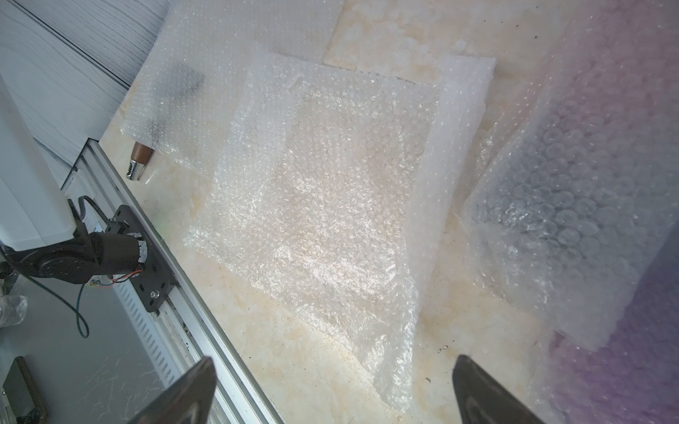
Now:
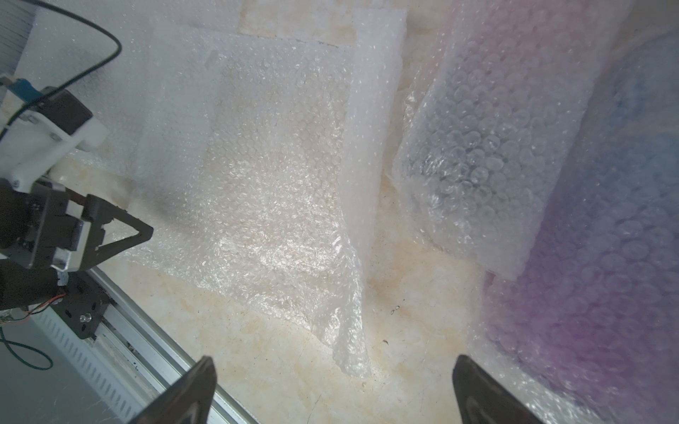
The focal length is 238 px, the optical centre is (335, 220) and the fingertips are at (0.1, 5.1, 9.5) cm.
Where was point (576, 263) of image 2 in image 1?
[676, 348]
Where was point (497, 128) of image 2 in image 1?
[594, 191]
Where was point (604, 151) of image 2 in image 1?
out of view
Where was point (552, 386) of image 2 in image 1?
out of view
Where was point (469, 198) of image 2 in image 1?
[554, 257]
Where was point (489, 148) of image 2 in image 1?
[582, 211]
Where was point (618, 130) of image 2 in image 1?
out of view
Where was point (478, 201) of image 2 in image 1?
[564, 262]
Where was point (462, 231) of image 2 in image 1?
[543, 290]
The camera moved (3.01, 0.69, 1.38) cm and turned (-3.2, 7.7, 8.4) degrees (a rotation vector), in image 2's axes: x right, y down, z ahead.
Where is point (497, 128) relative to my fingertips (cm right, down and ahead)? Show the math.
Same point in image 1: (594, 191)
Lens distortion: small
Without the rotation = (594, 191) rotated by (3.2, -7.7, -8.4) degrees = (528, 150)
Shift in x = 528 - 497 = 31 px
Pixels from centre = 528 - 335 = 193 px
Depth = (focal length * move right - pixels from centre * move ahead) / shift = (238 * 3.01 - 193 * 1.38) / 31 = (716.38 - 266.34) / 31 = 450.04 / 31 = 14.5 cm
Right of the camera: about 9.9 cm
Down from the camera: about -5.3 cm
Offset = (right, down, depth) - fingertips = (9.9, -5.3, 14.5) - (0.1, 5.1, 9.5) = (9.8, -10.4, 5.0) cm
Between the fingers? no
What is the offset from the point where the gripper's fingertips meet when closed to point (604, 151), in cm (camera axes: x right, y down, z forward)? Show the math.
Same point in image 1: out of view, so can't triangulate
Depth: about 15.1 cm
Right of the camera: about 17.1 cm
Down from the camera: about -4.1 cm
Offset = (right, down, depth) - fingertips = (17.1, -4.1, 15.1) - (0.1, 5.1, 9.5) = (17.0, -9.2, 5.6) cm
Between the fingers? no
